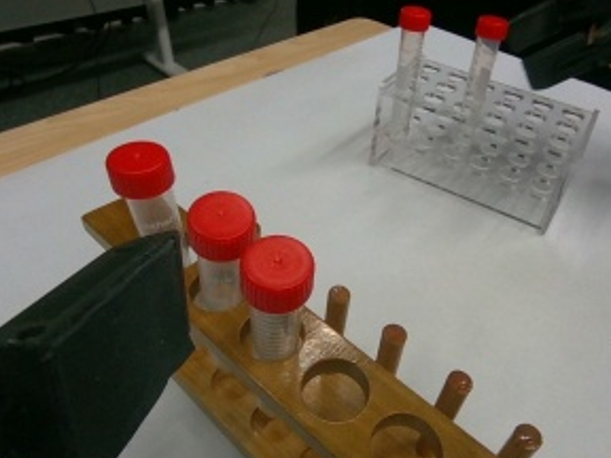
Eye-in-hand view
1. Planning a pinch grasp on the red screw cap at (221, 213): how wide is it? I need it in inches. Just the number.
0.8
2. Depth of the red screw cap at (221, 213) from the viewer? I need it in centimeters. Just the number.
14.3
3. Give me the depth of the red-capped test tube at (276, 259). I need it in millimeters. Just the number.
130
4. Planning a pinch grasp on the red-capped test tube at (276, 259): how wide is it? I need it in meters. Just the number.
0.018
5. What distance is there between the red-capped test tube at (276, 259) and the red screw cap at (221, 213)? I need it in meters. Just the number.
0.027
